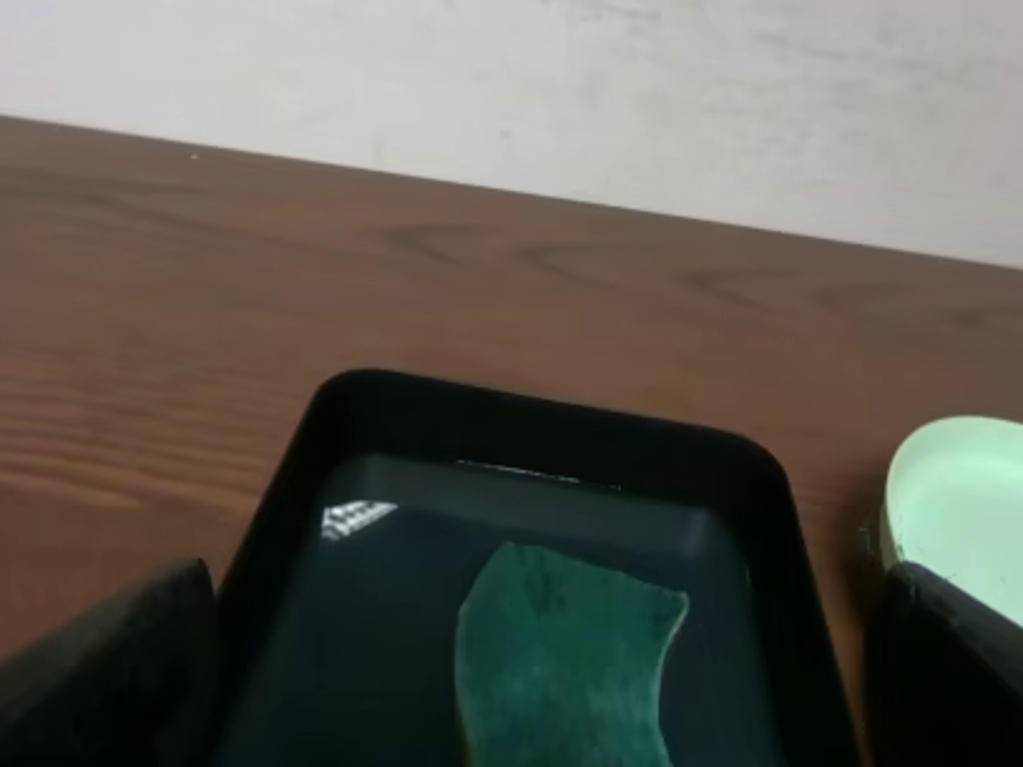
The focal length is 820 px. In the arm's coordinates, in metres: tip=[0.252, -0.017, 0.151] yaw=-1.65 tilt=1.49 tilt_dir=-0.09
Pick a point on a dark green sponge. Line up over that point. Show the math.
Dark green sponge: at (566, 627)
Where the gripper would land: below the picture
Error right in the picture ≈ 0.034 m
Error up in the picture ≈ 0.106 m
Picture right, in the arm's axes = (cos(yaw), sin(yaw)) = (cos(-1.65), sin(-1.65)) = (-0.079, -0.997)
Picture up, in the arm's axes = (-sin(yaw), cos(yaw)) = (0.997, -0.079)
Move = error right × picture right + error up × picture up = 0.034 × (-0.079, -0.997) + 0.106 × (0.997, -0.079) = (0.103, -0.042) m
Goal = tip + move = (0.252, -0.017) + (0.103, -0.042) = (0.355, -0.059) m
Distance to move = √(0.103² + (-0.042)²) = 0.111 m
Lined up before moving (within 0.02 m)? 0.111 ≥ 0.02, so no
